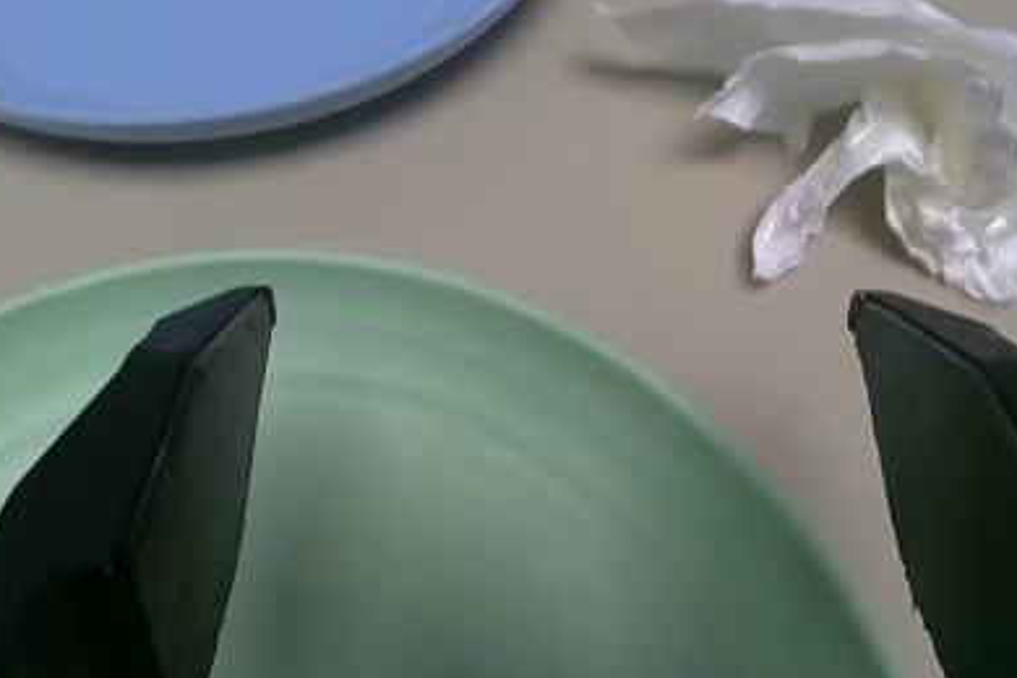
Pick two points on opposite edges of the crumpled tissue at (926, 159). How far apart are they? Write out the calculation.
True span ≈ 5.0 cm
Opposite edges: (918, 262), (940, 10)
Span in the image = √((940 − 918)² + (262 − 10)²) = 253 px
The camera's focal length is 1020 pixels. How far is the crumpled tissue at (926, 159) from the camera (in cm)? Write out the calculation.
Depth = focal length × true span ÷ span in the image = 1020 × 5.0 ÷ 253 = 20.2 cm
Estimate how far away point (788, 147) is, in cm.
21.8
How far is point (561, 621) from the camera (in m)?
0.164
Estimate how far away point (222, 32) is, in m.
0.233
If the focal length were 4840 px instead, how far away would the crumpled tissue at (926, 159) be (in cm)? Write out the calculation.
Depth = focal length × true span ÷ span in the image = 4840 × 5.0 ÷ 253 = 95.7 cm
